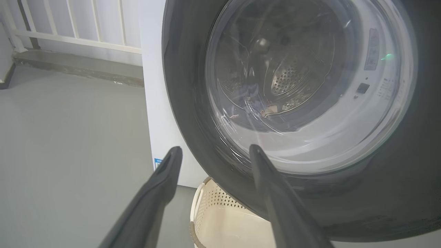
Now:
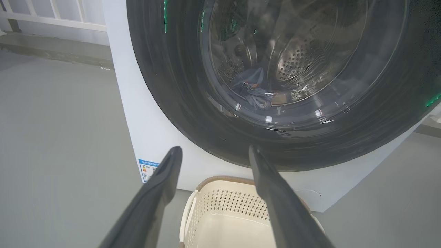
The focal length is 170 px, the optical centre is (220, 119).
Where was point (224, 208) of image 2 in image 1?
[226, 203]
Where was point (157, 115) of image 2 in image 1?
[173, 120]
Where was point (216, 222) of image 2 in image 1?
[219, 215]
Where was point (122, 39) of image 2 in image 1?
[152, 63]
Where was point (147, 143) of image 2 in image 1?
[163, 144]
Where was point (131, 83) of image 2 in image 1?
[156, 95]
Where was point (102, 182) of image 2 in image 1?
[120, 180]
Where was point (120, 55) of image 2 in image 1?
[149, 74]
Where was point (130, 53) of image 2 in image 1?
[157, 73]
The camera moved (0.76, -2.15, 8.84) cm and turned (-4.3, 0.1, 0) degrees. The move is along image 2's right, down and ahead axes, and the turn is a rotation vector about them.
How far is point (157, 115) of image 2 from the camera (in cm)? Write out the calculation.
In image 1: (173, 120)
Lens distortion: small
With the camera's turn undone = (173, 120) rotated by (4.3, -0.1, 0) degrees = (173, 107)
Disparity in x = 173 - 157 = 16 px
Pixels from centre = 173 - 220 = -47 px
Depth = (focal length * move right - pixels from centre * move ahead) / disparity = (170 * 0.76 - (-47) * 8.84) / 16 = (129.2 - (-415.48)) / 16 = 544.68 / 16 = 34.0 cm
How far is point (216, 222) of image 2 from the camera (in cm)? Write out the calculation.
In image 1: (219, 215)
Lens distortion: small
With the camera's turn undone = (219, 215) rotated by (4.3, -0.1, 0) degrees = (219, 199)
Disparity in y = 199 - 222 = -23 px
Pixels from centre = 199 - 119 = 80 px
Depth = (focal length * move down - pixels from centre * move ahead) / disparity = (170 * (-2.15) - 80 * 8.84) / (-23) = (-365.5 - 707.2) / (-23) = -1072.7 / (-23) = 46.6 cm
